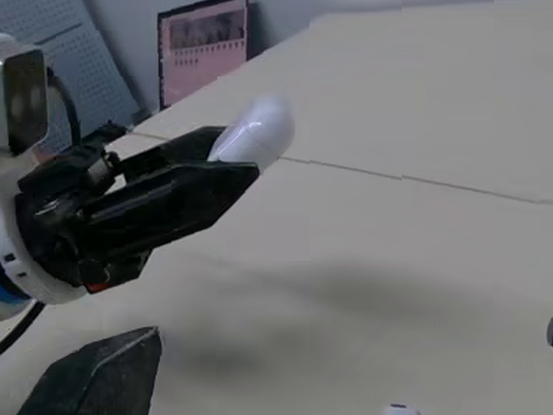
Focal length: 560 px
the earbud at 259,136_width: 24 millimetres
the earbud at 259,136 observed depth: 239 millimetres
